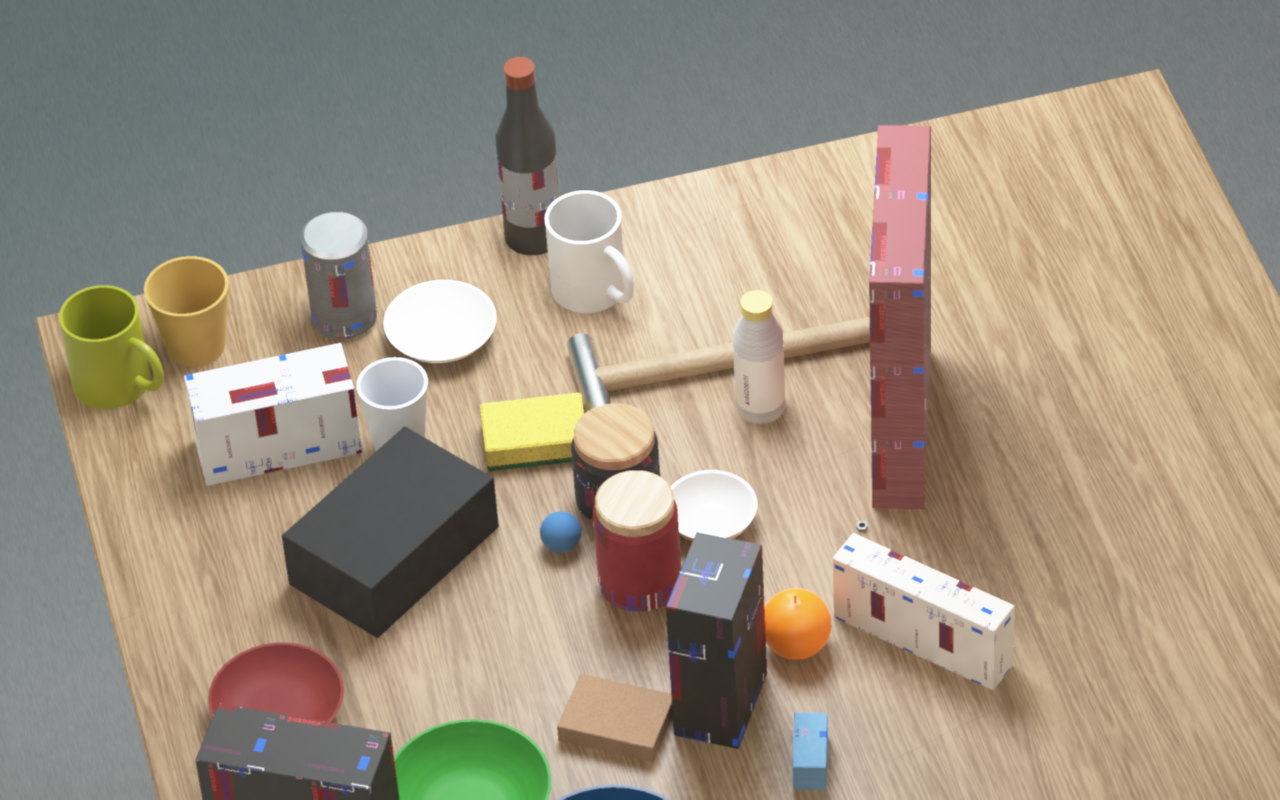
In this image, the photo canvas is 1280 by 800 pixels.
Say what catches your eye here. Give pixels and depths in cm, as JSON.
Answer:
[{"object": "bowl", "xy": [280, 682], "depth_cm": 428.1}]

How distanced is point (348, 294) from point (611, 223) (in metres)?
0.275

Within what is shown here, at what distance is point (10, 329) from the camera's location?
5.759 meters

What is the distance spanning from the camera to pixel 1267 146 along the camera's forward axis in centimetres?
588.3

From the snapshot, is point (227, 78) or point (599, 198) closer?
point (599, 198)

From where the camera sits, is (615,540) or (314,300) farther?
(314,300)

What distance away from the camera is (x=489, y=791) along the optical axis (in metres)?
4.180

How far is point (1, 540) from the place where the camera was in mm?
5512

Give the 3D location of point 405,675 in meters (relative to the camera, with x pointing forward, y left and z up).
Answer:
(4.286, 0.219, -0.257)

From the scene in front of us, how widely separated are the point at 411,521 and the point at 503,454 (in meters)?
0.159

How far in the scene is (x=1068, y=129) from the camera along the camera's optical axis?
475.6 centimetres

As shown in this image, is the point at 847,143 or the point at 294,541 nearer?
the point at 294,541

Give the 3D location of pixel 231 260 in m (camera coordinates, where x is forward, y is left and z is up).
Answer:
(5.826, 0.519, 0.177)

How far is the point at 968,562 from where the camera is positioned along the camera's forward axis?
4.350 meters

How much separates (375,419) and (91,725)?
3.378ft

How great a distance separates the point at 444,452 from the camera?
4.382 m

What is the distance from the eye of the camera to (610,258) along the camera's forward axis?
456.3 centimetres

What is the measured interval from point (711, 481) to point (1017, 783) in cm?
45.8
